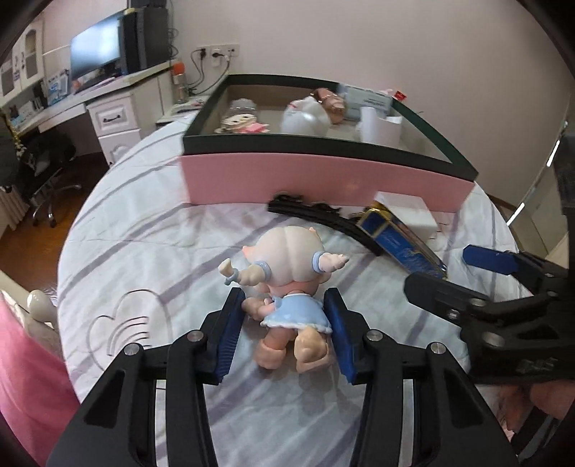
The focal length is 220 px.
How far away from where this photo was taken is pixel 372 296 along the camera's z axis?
13.0cm

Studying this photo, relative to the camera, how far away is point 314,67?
100.8cm

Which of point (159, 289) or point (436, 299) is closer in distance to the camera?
point (436, 299)

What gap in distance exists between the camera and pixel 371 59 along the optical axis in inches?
36.42

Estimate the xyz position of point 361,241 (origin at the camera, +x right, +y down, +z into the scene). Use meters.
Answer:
(0.059, 0.004, 0.158)

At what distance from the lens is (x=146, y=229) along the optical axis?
5.65 inches

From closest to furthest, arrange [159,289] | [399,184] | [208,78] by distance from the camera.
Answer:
[159,289] < [399,184] < [208,78]

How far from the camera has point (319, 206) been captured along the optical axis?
167mm

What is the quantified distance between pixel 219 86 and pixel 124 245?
0.220 meters

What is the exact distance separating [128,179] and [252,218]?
14.1cm

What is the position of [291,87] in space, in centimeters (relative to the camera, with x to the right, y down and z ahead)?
(1.5, -23.5, 29.0)

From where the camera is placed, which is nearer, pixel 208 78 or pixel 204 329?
pixel 204 329

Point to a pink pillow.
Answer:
(29, 377)

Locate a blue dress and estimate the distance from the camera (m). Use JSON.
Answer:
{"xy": [296, 312], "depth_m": 0.094}

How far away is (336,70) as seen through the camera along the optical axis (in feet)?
3.324

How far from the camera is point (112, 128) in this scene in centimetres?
72.9

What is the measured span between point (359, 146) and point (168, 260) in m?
0.152

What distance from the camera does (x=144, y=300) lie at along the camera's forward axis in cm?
11.0

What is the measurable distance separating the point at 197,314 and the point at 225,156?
0.101 meters
